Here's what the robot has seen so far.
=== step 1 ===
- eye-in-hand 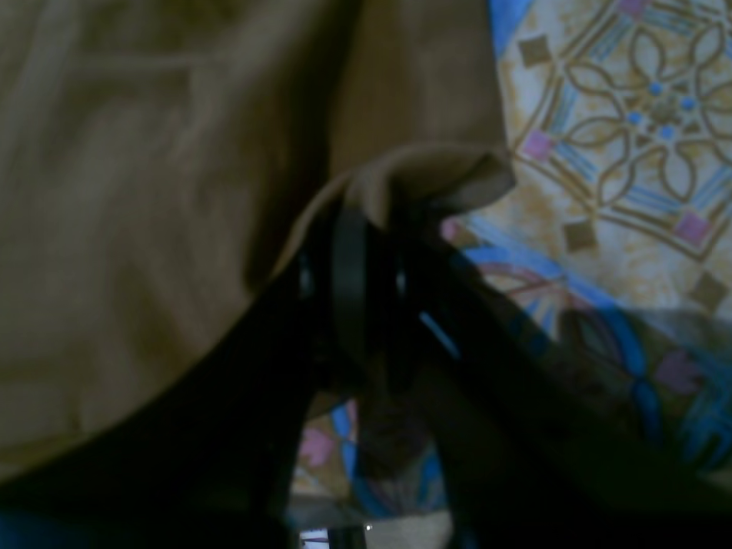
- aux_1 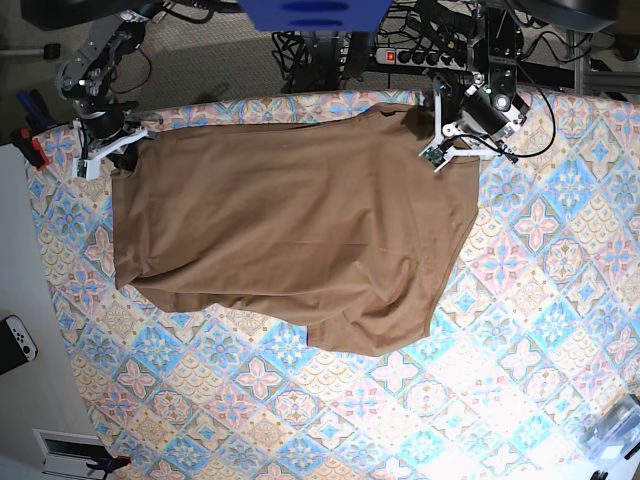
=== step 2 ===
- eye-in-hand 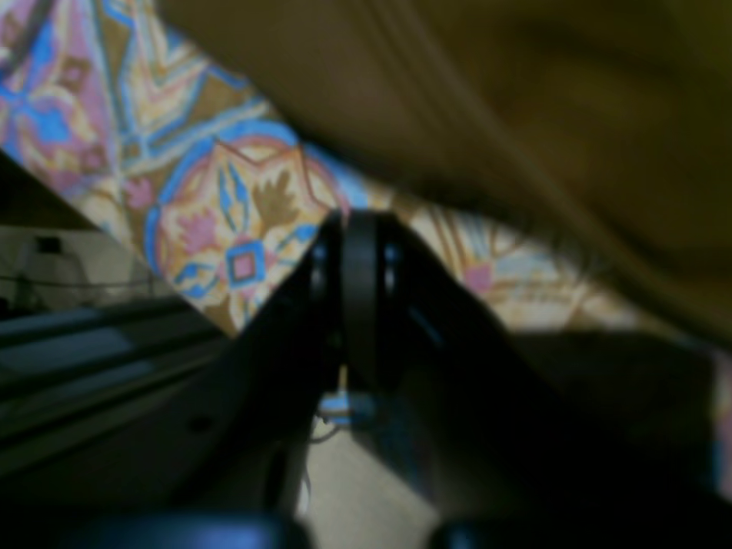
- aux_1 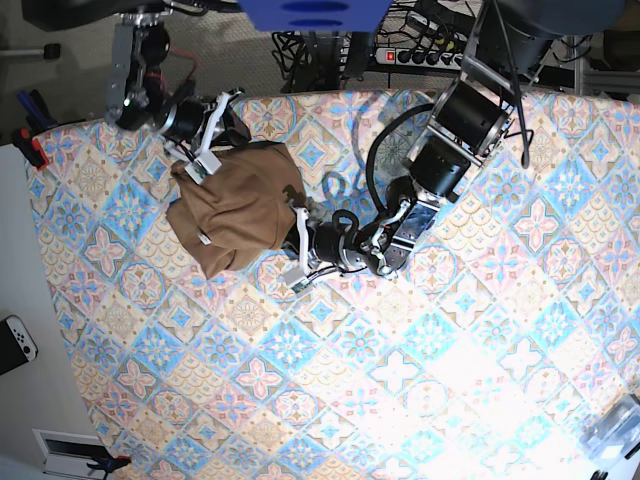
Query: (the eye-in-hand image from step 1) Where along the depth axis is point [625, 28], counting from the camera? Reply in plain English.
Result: It's about 11.2 cm away.
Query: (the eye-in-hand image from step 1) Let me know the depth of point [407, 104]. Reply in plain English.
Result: The depth is 11.6 cm.
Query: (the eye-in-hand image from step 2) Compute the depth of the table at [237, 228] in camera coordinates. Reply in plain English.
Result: 13.2 cm or so.
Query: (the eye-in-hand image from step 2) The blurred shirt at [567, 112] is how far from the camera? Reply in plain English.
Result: Close to 9.5 cm.
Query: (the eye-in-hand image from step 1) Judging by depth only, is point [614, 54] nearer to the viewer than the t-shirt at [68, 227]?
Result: yep
